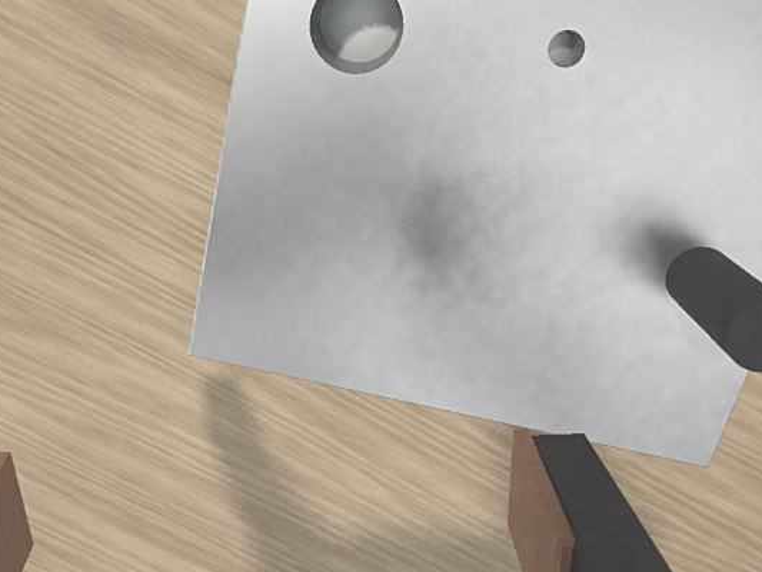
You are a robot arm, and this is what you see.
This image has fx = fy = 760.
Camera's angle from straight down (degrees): 21
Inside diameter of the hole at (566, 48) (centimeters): 0.6
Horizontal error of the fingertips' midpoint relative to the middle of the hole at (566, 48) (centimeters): 7.4
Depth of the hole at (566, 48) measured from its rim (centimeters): 1.0
